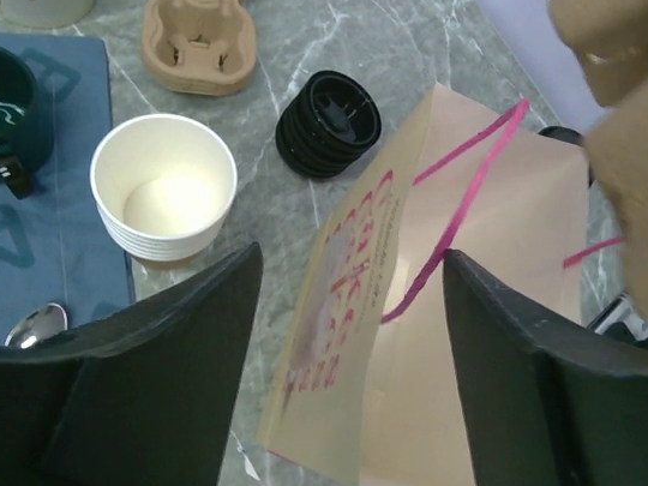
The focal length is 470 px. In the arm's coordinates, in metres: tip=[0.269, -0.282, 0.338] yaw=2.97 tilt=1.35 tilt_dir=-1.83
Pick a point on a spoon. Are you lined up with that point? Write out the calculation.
Spoon: pixel (47, 322)
Where the gripper would land if lowered vertically: (223, 363)
Offset right in the picture ≈ -0.138 m
Offset up in the picture ≈ 0.020 m
Picture right, in the arm's axes = (cos(yaw), sin(yaw)) = (cos(2.97), sin(2.97)) = (-0.985, 0.171)
Picture up, in the arm's axes = (-sin(yaw), cos(yaw)) = (-0.171, -0.985)
Move = offset right × picture right + offset up × picture up = -0.138 × (-0.985, 0.171) + 0.020 × (-0.171, -0.985) = (0.133, -0.043) m
Target = tip + move = (0.269, -0.282) + (0.133, -0.043) = (0.402, -0.325) m
Distance to move = √(0.133² + (-0.043)²) = 0.140 m
Lined up (within 0.02 m)? 0.140 ≥ 0.02, so no
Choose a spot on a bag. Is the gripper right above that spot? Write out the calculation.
Bag: pixel (348, 426)
Where the gripper would land if lowered vertically: (223, 363)
Offset right in the picture ≈ 0.028 m
Offset up in the picture ≈ -0.049 m
Picture right, in the arm's axes = (cos(yaw), sin(yaw)) = (cos(2.97), sin(2.97)) = (-0.985, 0.171)
Picture up, in the arm's axes = (-sin(yaw), cos(yaw)) = (-0.171, -0.985)
Move = offset right × picture right + offset up × picture up = 0.028 × (-0.985, 0.171) + (-0.049) × (-0.171, -0.985) = (-0.019, 0.053) m
Target = tip + move = (0.269, -0.282) + (-0.019, 0.053) = (0.250, -0.229) m
Distance to move = √((-0.019)² + 0.053²) = 0.056 m
Lined up (within 0.02 m)? 0.056 ≥ 0.02, so no
